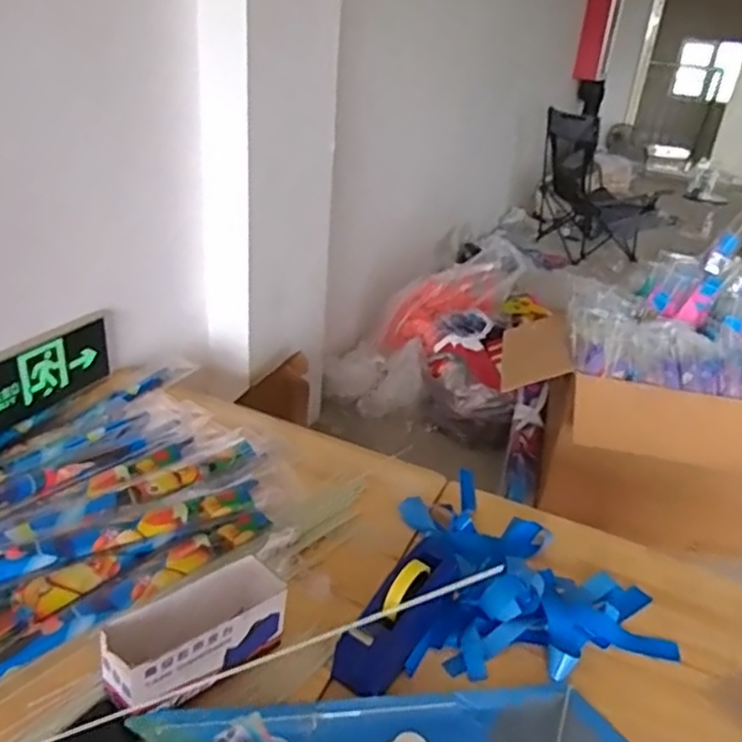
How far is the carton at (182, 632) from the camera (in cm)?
83.3
